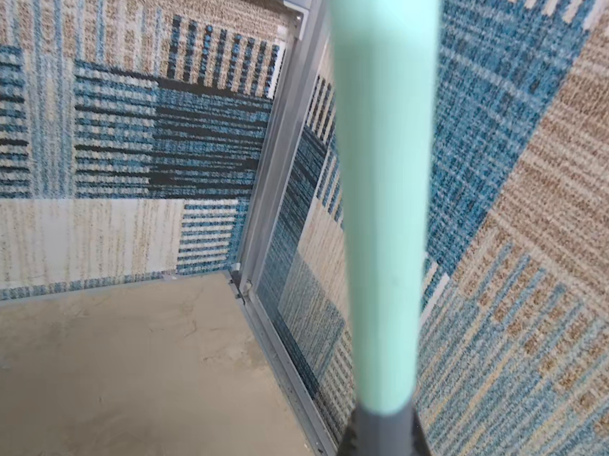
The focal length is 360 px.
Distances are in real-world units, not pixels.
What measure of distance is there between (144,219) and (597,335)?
0.493 meters

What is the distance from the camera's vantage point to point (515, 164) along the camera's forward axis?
9.12 inches

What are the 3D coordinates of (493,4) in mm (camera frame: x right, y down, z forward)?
(135, -150, 238)

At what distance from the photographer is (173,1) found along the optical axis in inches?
15.09

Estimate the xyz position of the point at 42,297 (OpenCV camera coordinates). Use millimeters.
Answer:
(-285, 73, 483)

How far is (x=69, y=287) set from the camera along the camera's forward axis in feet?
1.710

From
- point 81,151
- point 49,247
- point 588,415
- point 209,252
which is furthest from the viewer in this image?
point 209,252

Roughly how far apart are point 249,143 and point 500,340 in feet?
1.248

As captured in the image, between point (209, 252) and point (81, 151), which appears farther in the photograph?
point (209, 252)

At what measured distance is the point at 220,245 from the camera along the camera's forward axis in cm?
58.3

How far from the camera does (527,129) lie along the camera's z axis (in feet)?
0.731

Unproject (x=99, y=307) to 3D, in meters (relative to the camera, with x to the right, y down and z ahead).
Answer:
(-0.231, 0.087, 0.487)

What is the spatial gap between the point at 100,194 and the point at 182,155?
0.308 ft

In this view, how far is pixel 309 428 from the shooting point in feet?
1.431

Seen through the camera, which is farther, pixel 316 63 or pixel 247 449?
pixel 316 63

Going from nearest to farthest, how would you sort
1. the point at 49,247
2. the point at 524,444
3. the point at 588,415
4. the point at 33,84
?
the point at 588,415
the point at 524,444
the point at 33,84
the point at 49,247

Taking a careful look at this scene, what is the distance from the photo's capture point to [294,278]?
526 millimetres

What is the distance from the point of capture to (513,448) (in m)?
0.246

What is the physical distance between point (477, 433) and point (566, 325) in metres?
0.120

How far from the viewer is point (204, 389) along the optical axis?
0.436m

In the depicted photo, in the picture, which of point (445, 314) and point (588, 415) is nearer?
point (588, 415)

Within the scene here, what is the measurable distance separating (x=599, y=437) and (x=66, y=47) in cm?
50.9

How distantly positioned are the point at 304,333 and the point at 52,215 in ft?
1.022
